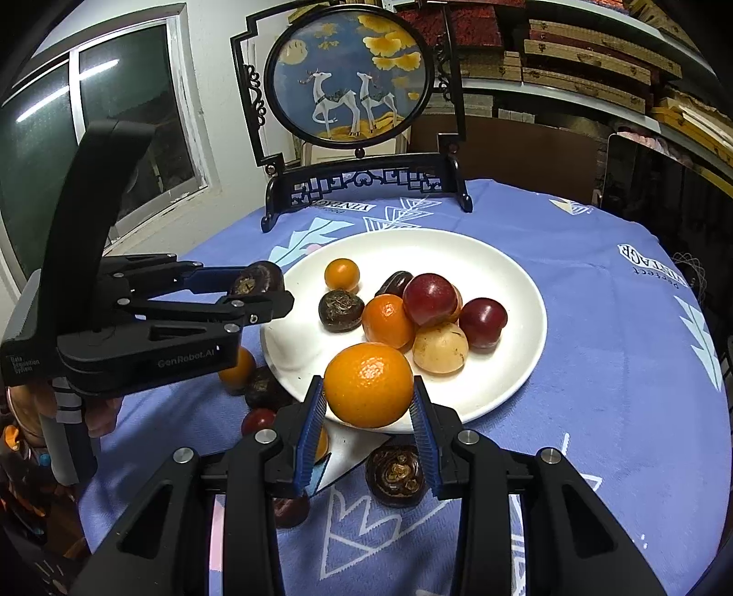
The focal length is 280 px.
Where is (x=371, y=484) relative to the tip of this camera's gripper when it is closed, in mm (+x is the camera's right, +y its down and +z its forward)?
(0, 65, 14)

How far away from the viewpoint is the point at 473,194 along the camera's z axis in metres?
0.514

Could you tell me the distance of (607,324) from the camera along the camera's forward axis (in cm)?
21.6

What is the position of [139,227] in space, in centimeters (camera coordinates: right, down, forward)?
(-102.9, -37.9, 91.0)

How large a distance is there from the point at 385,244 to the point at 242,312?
23.5 cm

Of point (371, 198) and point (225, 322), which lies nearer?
point (225, 322)

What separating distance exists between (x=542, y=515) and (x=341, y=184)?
1.842 ft

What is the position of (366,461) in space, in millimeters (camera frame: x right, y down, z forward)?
(-1, 93, 159)

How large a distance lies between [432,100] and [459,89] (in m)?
0.831

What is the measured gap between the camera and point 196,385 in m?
0.232

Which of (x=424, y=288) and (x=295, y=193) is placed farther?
(x=295, y=193)

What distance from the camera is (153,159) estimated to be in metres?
0.909

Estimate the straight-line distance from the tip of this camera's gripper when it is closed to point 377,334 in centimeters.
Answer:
8.6

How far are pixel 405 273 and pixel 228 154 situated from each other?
4.489 ft

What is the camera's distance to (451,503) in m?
0.141

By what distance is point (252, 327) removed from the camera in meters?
0.286

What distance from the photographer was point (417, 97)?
38.6 centimetres

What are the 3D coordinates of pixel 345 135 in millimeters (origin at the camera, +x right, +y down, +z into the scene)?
(-42, -324, 444)

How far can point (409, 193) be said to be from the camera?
1.716 ft

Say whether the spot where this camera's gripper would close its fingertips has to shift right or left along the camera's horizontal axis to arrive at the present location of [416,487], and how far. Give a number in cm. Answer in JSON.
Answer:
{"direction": "right", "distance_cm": 2.6}

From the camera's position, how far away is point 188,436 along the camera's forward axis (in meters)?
0.189

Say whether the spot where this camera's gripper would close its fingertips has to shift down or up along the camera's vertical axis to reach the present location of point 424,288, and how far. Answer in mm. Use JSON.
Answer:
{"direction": "up", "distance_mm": 53}

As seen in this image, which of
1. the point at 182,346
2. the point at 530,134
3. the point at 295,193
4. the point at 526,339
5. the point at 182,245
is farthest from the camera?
the point at 182,245

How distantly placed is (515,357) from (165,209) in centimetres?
145.6

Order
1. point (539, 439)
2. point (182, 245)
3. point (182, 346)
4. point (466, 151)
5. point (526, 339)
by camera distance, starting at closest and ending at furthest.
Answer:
point (182, 346) < point (539, 439) < point (526, 339) < point (466, 151) < point (182, 245)

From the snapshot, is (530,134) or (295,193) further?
(530,134)

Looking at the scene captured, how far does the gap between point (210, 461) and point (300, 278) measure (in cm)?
24.5
